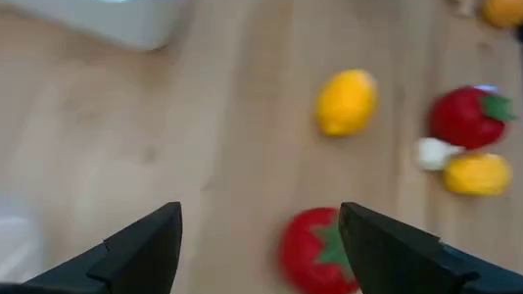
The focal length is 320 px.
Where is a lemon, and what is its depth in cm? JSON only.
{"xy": [347, 101], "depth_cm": 27.6}
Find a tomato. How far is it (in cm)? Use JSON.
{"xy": [315, 252], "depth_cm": 21.5}
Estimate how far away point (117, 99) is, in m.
0.25
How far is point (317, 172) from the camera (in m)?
0.30
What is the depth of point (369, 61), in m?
0.35
